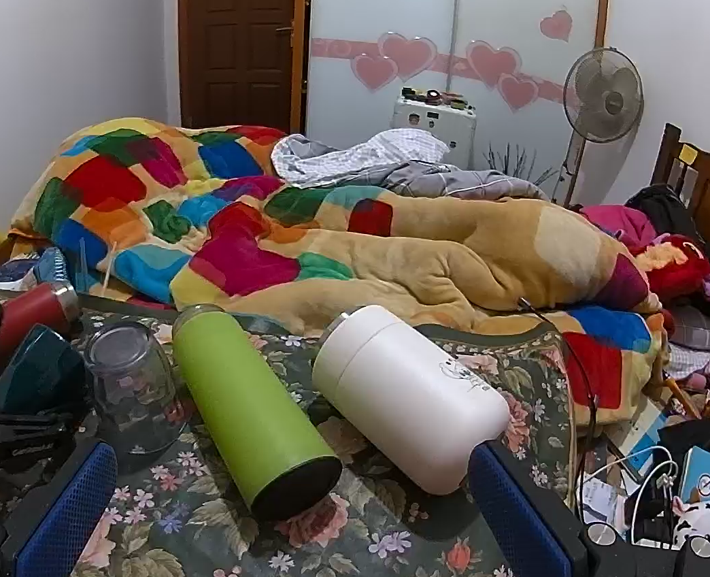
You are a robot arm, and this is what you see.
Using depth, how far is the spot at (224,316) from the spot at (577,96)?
166.3 centimeters

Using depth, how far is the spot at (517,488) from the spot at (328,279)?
52.4 centimeters

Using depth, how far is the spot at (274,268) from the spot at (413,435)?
44.1 centimeters

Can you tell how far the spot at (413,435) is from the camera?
24.8 centimeters

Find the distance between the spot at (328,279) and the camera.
60.2 centimeters

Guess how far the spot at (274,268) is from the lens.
64.0 centimeters

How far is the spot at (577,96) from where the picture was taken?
138.2 centimeters

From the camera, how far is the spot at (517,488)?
8.7 centimeters

